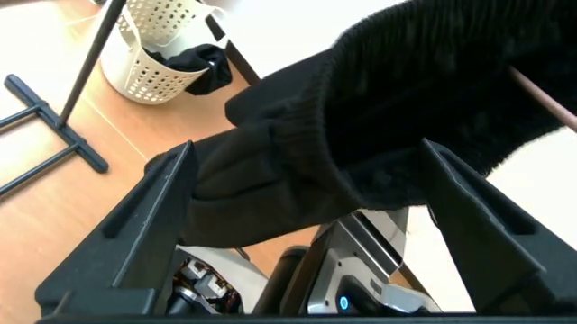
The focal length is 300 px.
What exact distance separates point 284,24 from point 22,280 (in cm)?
134.1

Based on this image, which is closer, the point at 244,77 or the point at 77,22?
the point at 77,22

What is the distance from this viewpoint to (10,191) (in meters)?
0.82

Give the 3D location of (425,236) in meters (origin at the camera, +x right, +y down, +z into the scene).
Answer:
(0.733, 0.412, 1.575)

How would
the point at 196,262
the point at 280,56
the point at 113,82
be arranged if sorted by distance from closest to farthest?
the point at 196,262 → the point at 113,82 → the point at 280,56

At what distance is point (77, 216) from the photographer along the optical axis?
0.90 m

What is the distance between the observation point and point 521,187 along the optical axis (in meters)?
1.30

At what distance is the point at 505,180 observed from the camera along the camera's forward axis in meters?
1.31

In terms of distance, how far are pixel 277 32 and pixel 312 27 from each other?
18.0cm

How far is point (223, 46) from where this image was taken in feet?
3.80

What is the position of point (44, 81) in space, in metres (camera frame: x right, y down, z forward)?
(-0.816, -0.262, 0.965)

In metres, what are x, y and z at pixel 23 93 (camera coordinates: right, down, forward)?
(-0.820, -0.206, 0.894)

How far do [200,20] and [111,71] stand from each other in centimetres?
39.5

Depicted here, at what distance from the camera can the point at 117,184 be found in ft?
3.33

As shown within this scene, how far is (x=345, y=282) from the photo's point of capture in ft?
1.36

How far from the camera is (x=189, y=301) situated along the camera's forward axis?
85.8 cm

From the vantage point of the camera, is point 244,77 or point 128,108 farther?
point 244,77

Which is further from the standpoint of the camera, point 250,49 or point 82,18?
point 250,49

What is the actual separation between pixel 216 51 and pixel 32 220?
797 millimetres

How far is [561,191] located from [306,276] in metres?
1.42

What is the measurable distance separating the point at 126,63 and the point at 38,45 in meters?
0.31

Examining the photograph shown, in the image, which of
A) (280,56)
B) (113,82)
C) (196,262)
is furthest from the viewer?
(280,56)

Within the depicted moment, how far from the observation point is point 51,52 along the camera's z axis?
1011 millimetres
